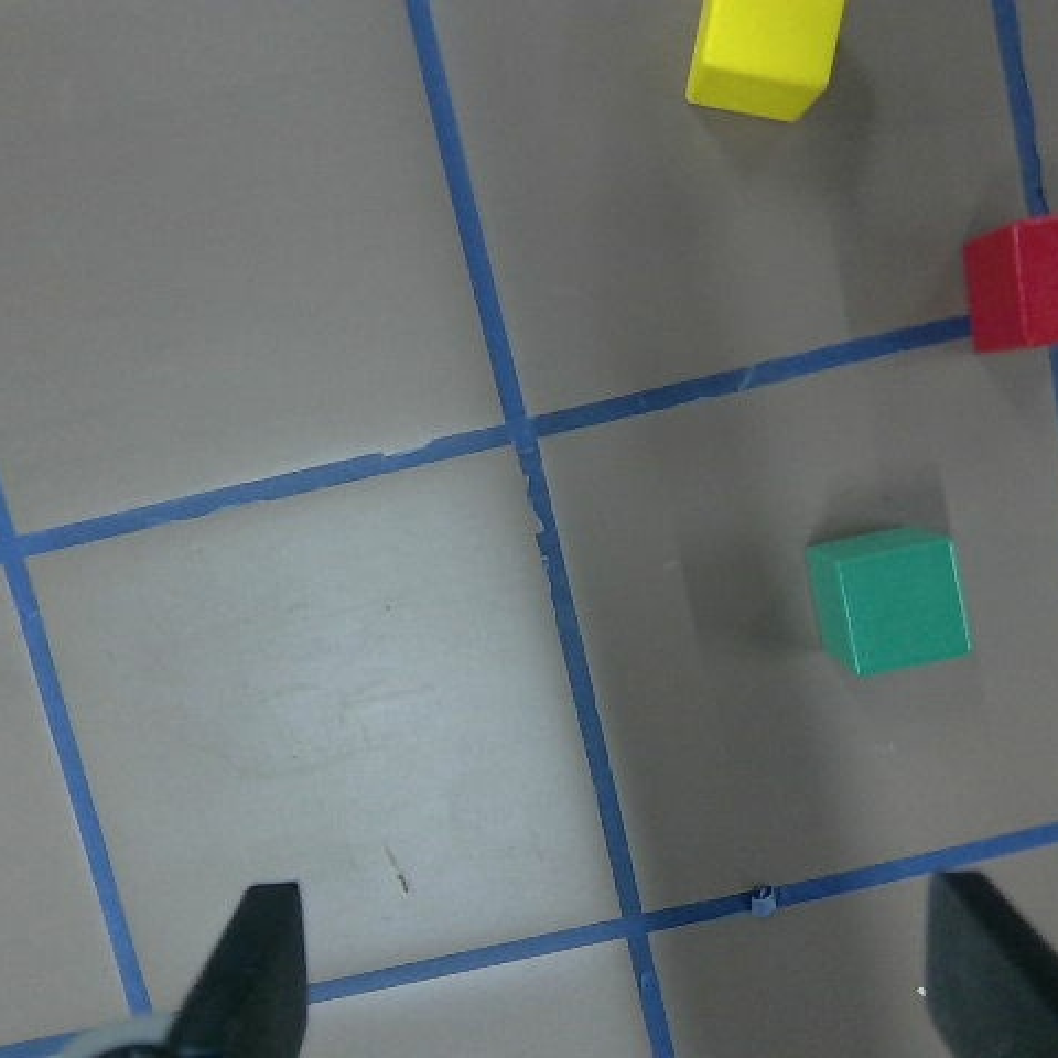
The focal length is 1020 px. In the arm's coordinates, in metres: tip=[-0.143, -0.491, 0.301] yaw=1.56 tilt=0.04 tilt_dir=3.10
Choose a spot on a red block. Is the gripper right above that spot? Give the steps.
Red block: pixel (1054, 281)
Spot straight below the gripper: (560, 611)
Offset right in the image ≈ 0.195 m
Offset up in the image ≈ 0.135 m
Image right, in the arm's axes = (cos(yaw), sin(yaw)) = (cos(1.56), sin(1.56)) = (0.011, 1.000)
Image up, in the arm's axes = (-sin(yaw), cos(yaw)) = (-1.000, 0.011)
Move = offset right × image right + offset up × image up = 0.195 × (0.011, 1.000) + 0.135 × (-1.000, 0.011) = (-0.133, 0.196) m
Target = tip + move = (-0.143, -0.491) + (-0.133, 0.196) = (-0.276, -0.295) m
Distance to move = √((-0.133)² + 0.196²) = 0.237 m
Lined up (within 0.02 m)? 0.237 ≥ 0.02, so no
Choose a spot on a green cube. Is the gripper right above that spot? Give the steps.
Green cube: pixel (887, 594)
Spot straight below the gripper: (560, 611)
Offset right in the image ≈ 0.131 m
Offset up in the image ≈ 0.011 m
Image right, in the arm's axes = (cos(yaw), sin(yaw)) = (cos(1.56), sin(1.56)) = (0.011, 1.000)
Image up, in the arm's axes = (-sin(yaw), cos(yaw)) = (-1.000, 0.011)
Move = offset right × image right + offset up × image up = 0.131 × (0.011, 1.000) + 0.011 × (-1.000, 0.011) = (-0.010, 0.131) m
Target = tip + move = (-0.143, -0.491) + (-0.010, 0.131) = (-0.153, -0.360) m
Distance to move = √((-0.010)² + 0.131²) = 0.131 m
Lined up (within 0.02 m)? 0.131 ≥ 0.02, so no
